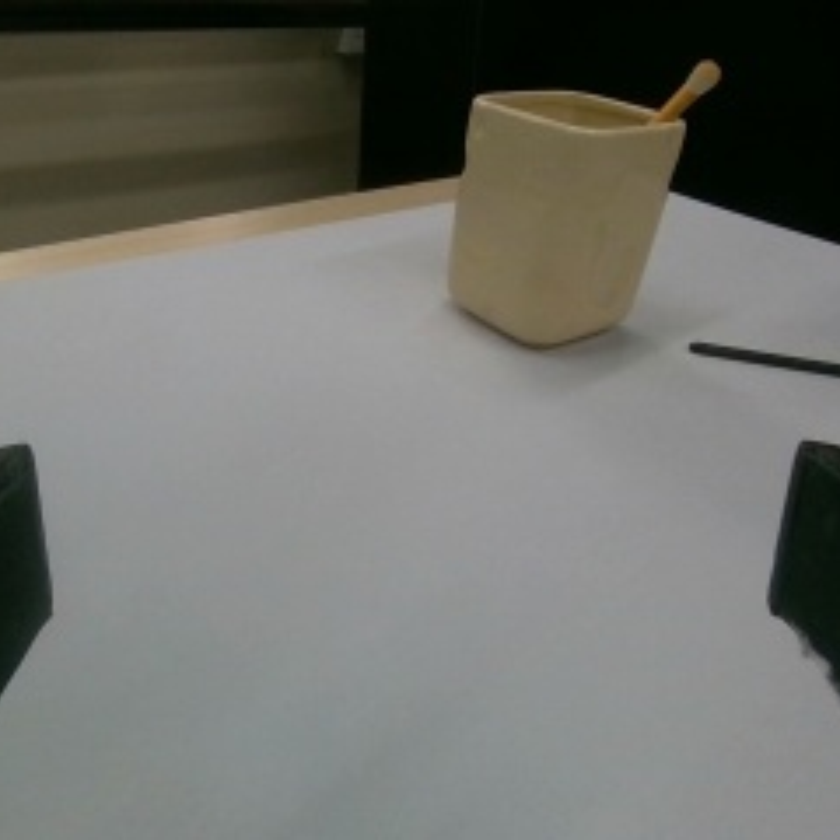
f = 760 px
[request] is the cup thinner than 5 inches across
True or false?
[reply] True.
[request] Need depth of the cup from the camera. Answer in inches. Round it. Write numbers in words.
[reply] Thirteen inches.
